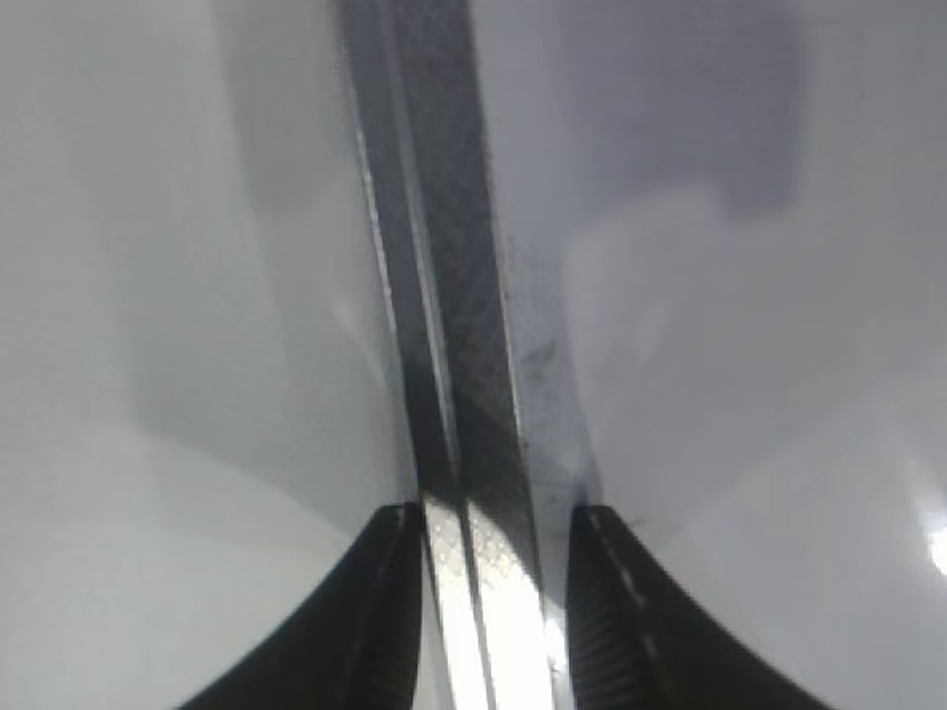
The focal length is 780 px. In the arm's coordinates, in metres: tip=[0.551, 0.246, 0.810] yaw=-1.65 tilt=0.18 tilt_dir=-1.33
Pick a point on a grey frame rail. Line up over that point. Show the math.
Grey frame rail: at (475, 479)
Going straight down, the gripper lands at: (492, 547)
Gap right in the picture ≈ -0.003 m
Gap up in the picture ≈ 0.011 m
Picture right, in the arm's axes = (cos(yaw), sin(yaw)) = (cos(-1.65), sin(-1.65)) = (-0.079, -0.997)
Picture up, in the arm's axes = (-sin(yaw), cos(yaw)) = (0.997, -0.079)
Move = gap right · picture right + gap up · picture up = -0.003 · (-0.079, -0.997) + 0.011 · (0.997, -0.079) = (0.011, 0.002) m
Target = tip + move = (0.551, 0.246) + (0.011, 0.002) = (0.562, 0.248) m
Distance to move = √(0.011² + 0.002²) = 0.011 m
Lined up before the move (within 0.02 m)? 0.011 < 0.02, so yes
